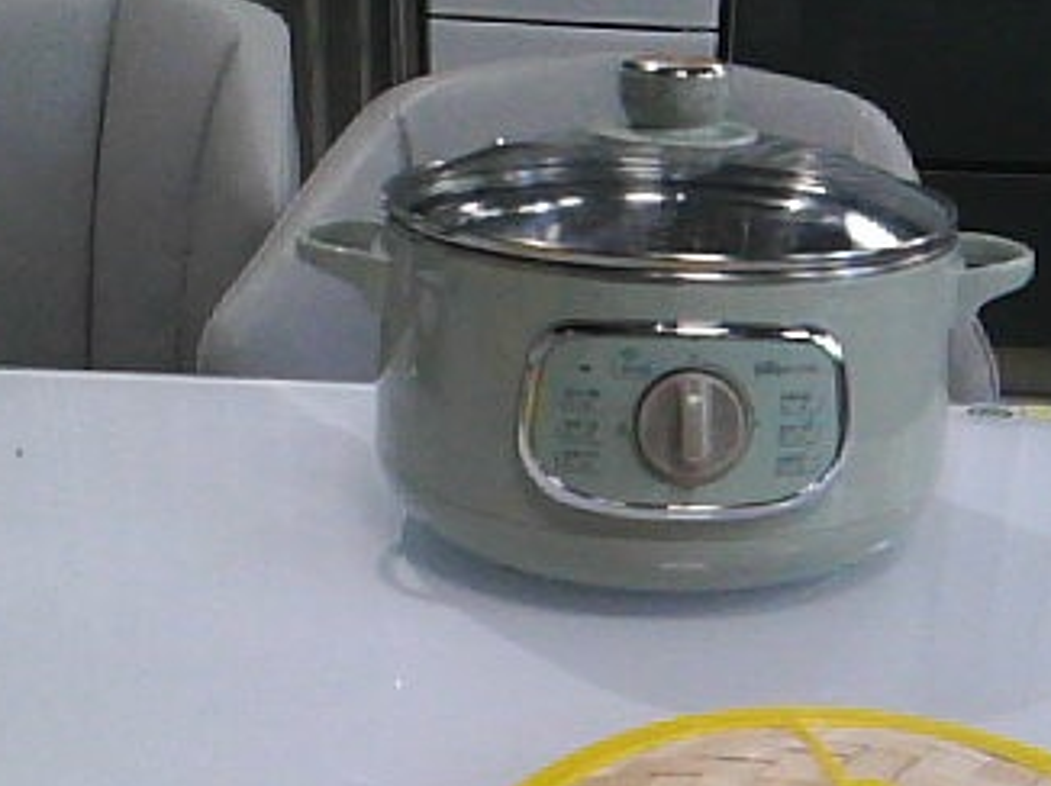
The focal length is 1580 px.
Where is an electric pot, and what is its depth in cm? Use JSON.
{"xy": [672, 326], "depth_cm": 56.6}
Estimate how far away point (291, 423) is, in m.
0.826
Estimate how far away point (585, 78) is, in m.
1.046
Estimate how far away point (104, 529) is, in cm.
68.5
